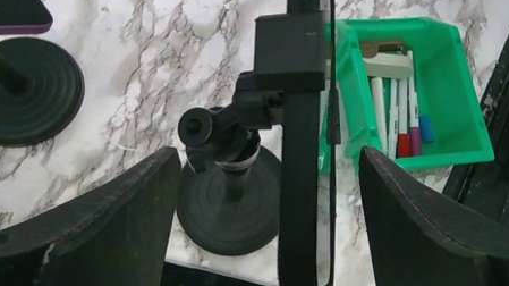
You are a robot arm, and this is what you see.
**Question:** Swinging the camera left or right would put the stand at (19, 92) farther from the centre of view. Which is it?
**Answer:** right

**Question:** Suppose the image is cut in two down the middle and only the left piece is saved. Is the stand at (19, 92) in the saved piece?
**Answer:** yes

